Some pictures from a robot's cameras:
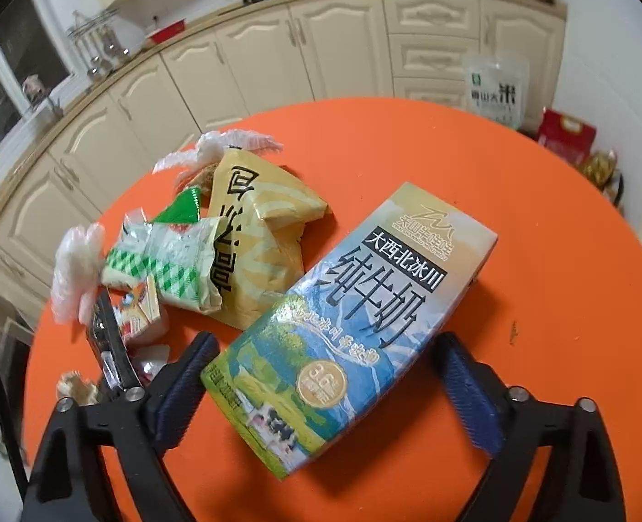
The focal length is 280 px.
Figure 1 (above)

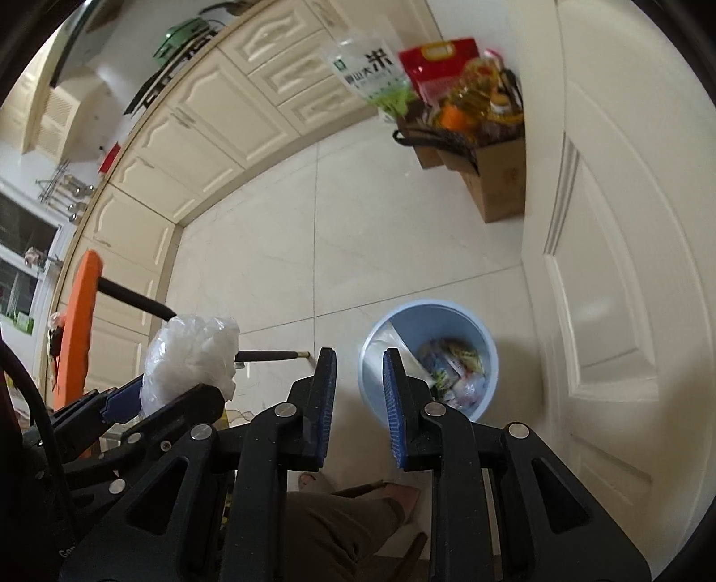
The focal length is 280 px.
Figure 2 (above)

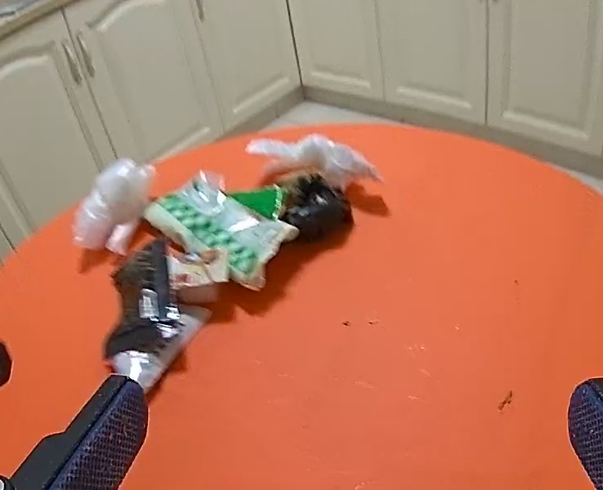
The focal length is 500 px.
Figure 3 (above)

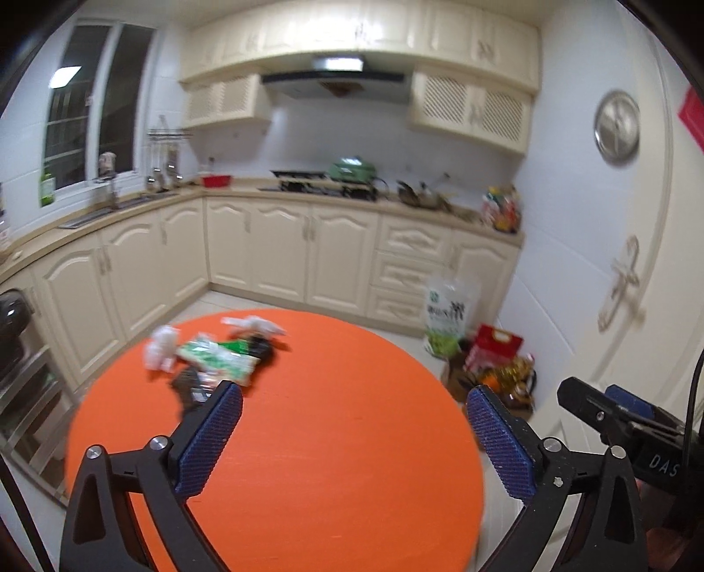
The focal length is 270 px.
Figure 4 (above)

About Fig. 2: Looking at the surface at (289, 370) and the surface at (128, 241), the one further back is the surface at (128, 241).
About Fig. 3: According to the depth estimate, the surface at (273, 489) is 21.8cm from the camera.
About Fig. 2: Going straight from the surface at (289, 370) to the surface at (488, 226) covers 80.3cm.
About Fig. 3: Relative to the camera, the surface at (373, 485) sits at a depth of 21.0cm.
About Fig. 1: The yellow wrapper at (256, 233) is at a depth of 13.9cm.
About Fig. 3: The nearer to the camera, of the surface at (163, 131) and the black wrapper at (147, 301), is the black wrapper at (147, 301).
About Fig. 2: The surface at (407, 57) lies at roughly 60.1cm from the camera.
